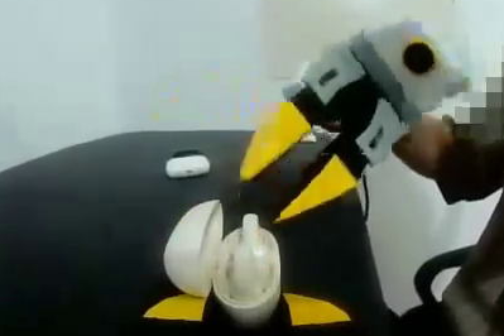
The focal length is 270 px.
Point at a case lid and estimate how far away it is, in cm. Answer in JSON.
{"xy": [193, 245], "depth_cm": 9.9}
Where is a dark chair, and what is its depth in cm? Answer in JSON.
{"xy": [437, 267], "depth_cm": 37.4}
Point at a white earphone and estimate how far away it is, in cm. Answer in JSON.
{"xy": [249, 229], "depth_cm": 10.4}
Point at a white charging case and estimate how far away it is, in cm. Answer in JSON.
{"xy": [248, 283], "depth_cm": 9.3}
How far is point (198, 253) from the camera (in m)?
0.097
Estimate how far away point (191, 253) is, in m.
0.098
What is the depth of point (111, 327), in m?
0.104
